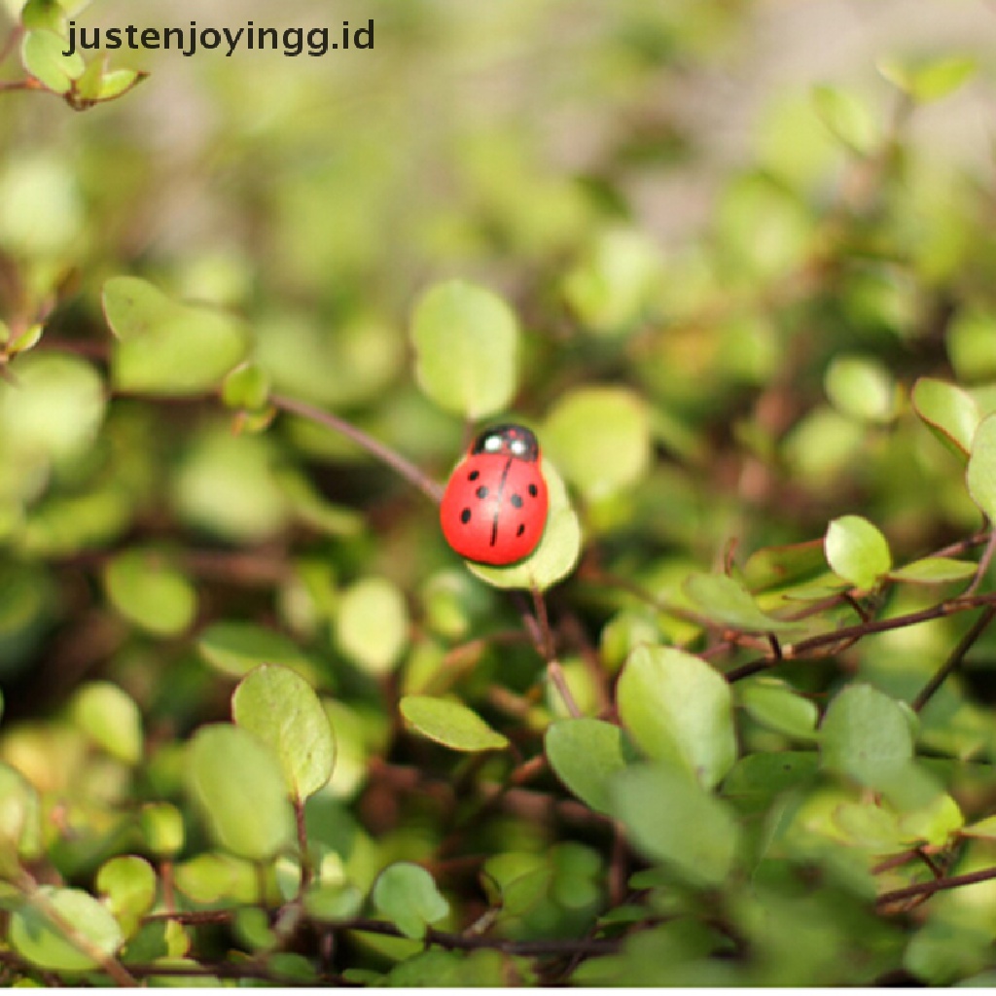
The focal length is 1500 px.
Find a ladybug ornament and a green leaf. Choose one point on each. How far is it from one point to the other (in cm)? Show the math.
Ladybug ornament: at (496, 498), depth ≈ 14.0 cm
Green leaf: at (678, 711), depth ≈ 12.3 cm
Gap across the image ≈ 2.3 cm
Depth gap = 14.0 − 12.3 = 1.7 cm
Total distance = √(gap across the image² + depth gap²) = √(2.3² + 1.7²) = 2.9 cm
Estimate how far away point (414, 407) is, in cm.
19.7
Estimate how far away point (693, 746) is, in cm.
12.3
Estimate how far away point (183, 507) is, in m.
0.190
